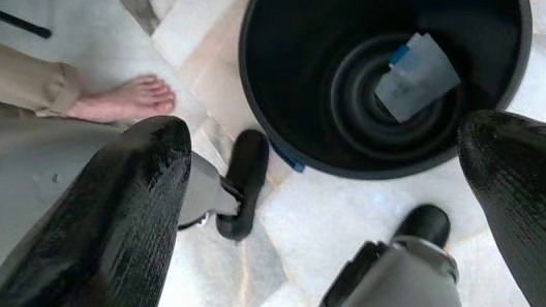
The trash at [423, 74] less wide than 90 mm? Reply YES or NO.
NO

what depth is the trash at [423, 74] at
639 mm

